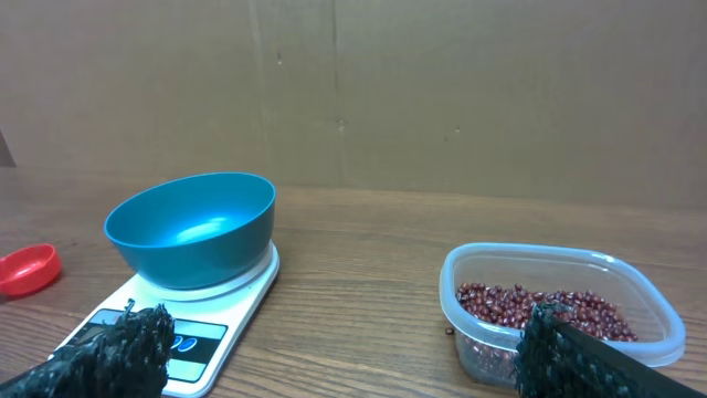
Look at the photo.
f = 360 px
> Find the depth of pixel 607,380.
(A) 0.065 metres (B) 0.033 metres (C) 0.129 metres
A
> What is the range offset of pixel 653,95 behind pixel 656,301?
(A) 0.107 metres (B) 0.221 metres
B
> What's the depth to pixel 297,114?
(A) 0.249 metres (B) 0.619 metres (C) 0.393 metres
B
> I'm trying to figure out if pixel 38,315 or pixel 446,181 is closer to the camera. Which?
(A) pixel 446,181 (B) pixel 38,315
B
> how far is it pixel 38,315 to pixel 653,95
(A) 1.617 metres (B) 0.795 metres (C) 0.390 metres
B
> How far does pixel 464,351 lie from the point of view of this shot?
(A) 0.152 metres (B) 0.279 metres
B
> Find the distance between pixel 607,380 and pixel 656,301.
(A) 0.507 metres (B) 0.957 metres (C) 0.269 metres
C
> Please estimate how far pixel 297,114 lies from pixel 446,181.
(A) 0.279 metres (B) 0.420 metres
A
